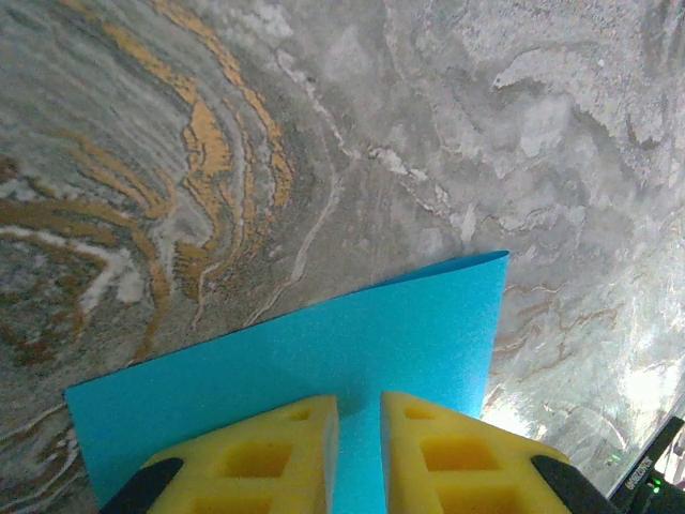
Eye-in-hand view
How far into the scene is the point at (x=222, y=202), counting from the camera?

6.4 centimeters

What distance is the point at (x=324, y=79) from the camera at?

6.8 centimeters

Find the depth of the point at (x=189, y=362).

6.7 centimeters

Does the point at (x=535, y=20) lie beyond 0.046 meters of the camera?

yes

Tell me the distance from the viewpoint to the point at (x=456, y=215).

10.0 centimeters

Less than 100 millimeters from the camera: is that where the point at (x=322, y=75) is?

yes

